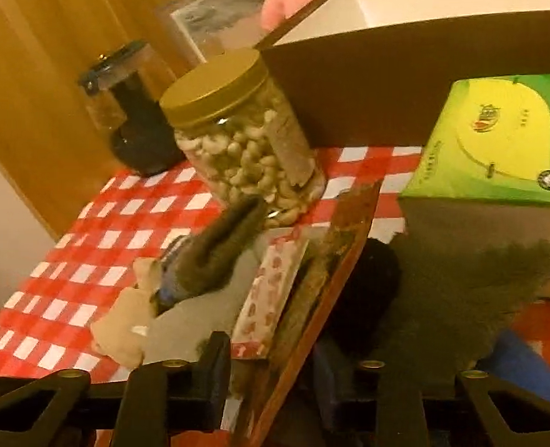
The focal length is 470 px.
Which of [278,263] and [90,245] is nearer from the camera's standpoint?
[278,263]

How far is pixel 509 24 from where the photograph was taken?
277 millimetres

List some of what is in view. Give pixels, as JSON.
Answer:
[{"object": "red flat packet", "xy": [307, 300]}]

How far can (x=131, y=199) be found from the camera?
1.900 ft

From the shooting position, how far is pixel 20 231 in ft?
2.140

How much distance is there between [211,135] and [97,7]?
45.3cm

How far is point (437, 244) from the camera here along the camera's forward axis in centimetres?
25.5

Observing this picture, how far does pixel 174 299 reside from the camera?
33.1 centimetres

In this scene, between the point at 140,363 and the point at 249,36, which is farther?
the point at 249,36

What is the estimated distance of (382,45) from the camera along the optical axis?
0.350 metres

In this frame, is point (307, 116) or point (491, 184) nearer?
point (491, 184)

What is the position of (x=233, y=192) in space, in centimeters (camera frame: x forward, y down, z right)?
(39.4, -2.6, -3.5)

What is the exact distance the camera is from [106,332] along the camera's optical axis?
35.5 cm

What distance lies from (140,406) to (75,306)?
41.7cm

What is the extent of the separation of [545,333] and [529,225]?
2.66 inches

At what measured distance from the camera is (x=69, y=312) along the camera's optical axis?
448 mm

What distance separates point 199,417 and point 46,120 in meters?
0.602

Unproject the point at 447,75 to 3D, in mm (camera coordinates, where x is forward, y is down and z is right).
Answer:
(337, -116, 136)
